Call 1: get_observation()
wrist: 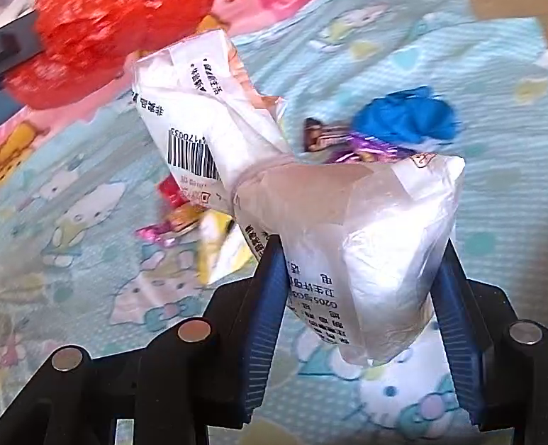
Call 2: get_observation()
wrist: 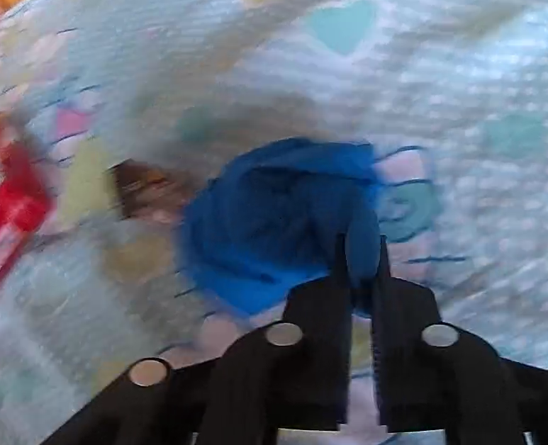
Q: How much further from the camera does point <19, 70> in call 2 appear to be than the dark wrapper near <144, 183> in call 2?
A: Close to 14.7 centimeters.
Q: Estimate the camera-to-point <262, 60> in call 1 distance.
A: 52.8 centimeters from the camera.
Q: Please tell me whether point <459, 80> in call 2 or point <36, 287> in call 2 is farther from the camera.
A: It would be point <36, 287> in call 2.
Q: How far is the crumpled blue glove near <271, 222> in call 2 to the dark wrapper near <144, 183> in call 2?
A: Just about 7.2 centimeters.
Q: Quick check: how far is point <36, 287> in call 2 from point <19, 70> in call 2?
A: About 22.9 centimeters apart.
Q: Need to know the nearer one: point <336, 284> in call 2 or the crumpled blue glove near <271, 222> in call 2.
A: I'd say point <336, 284> in call 2.
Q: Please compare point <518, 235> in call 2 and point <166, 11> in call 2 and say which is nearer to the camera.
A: That's point <518, 235> in call 2.
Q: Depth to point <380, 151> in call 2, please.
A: 14.6 centimeters or so.
